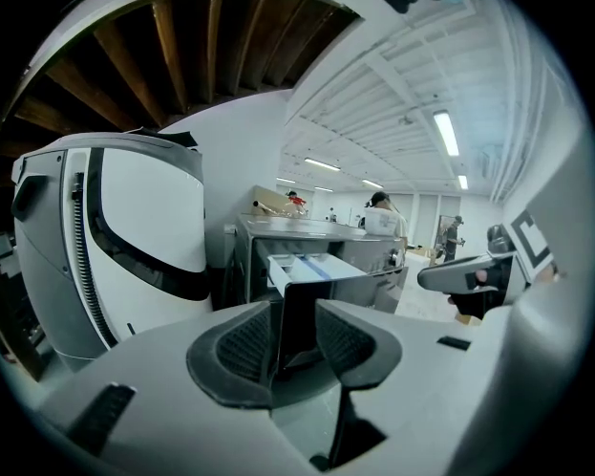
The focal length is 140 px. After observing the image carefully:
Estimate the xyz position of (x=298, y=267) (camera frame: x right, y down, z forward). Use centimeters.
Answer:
(0.2, 5.8, 28.1)

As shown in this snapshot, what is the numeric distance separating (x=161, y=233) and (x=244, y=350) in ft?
1.19

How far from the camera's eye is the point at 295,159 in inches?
169.43

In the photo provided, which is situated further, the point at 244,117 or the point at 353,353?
the point at 244,117

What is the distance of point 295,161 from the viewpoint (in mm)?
4402

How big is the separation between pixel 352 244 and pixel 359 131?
317.5cm

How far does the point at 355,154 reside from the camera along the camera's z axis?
3.44 metres

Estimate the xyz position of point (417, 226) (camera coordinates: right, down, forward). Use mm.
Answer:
(4459, -417, 4442)

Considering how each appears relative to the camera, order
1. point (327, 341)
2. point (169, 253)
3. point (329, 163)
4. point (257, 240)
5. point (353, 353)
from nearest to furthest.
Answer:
point (353, 353) → point (327, 341) → point (257, 240) → point (169, 253) → point (329, 163)

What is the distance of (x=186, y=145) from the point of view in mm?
405

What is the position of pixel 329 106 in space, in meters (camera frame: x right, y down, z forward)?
(0.518, -2.103, 1.787)

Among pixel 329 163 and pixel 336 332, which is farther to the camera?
pixel 329 163

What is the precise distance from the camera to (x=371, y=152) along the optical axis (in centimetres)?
314.2

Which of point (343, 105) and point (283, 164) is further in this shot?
point (283, 164)

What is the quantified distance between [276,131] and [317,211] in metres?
4.56

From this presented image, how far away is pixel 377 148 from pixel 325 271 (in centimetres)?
394.5

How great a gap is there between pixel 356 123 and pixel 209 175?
8.645ft

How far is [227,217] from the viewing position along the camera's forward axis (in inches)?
60.05

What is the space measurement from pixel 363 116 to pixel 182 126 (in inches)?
102.93

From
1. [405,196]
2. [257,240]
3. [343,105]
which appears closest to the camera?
[257,240]

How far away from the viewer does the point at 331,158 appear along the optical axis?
4000 millimetres

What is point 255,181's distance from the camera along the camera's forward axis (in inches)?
63.13

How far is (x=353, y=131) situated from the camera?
95.10 inches
